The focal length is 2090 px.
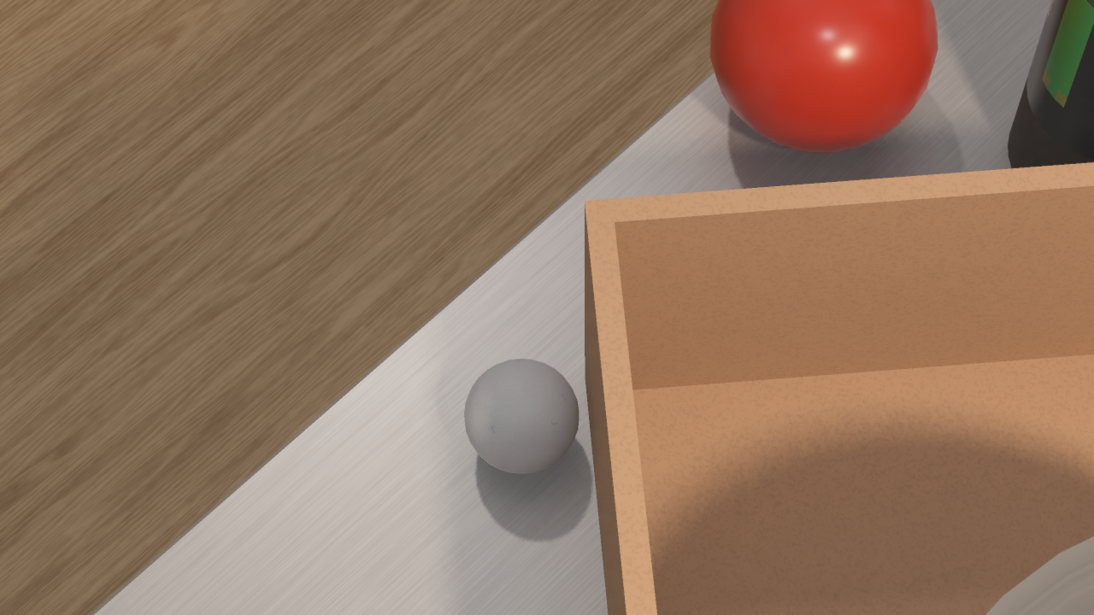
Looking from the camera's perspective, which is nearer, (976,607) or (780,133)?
(976,607)

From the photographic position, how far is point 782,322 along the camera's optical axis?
2.327 ft

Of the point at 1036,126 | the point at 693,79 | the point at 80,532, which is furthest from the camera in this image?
the point at 693,79

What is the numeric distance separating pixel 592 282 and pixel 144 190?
4.230 feet

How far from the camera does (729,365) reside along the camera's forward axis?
734 millimetres

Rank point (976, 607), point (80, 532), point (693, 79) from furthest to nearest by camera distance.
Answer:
1. point (693, 79)
2. point (80, 532)
3. point (976, 607)

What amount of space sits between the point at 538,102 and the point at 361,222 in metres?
0.200

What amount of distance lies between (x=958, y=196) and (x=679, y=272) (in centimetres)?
9.2

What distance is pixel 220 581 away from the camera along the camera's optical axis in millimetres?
716

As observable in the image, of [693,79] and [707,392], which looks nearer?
[707,392]

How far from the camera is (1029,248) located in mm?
678

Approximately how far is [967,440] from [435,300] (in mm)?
1099

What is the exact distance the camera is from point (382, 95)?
1.909 m

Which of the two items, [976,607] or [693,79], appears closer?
[976,607]

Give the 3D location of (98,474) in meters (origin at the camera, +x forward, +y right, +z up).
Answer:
(1.731, -0.371, -0.138)

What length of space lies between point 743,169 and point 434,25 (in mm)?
1185

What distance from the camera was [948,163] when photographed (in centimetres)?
79.3

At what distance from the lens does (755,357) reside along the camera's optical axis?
28.77 inches

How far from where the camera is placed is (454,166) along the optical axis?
1870mm

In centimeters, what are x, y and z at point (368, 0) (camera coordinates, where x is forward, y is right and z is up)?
(196.1, -16.7, 28.8)

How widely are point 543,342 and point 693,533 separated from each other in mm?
92

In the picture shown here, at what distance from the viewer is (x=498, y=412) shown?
70.4cm

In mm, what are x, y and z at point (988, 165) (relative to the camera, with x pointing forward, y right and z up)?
(792, 167, 54)
